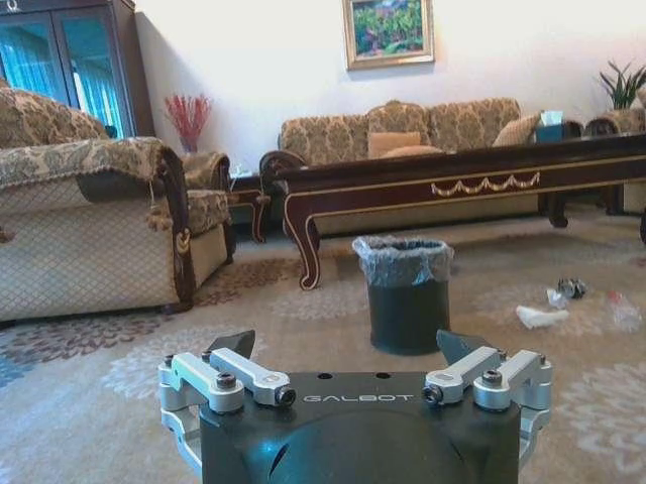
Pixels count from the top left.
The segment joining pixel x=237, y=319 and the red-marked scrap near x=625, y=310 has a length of 121.7 cm.
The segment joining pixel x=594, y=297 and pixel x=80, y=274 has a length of 180.5 cm.
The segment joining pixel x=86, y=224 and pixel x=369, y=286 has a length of 109.8 cm.
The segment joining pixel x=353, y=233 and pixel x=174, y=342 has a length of 178.6 cm.
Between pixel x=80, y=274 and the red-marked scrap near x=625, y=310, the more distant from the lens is pixel x=80, y=274.
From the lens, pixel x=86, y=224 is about 146.1 cm away.
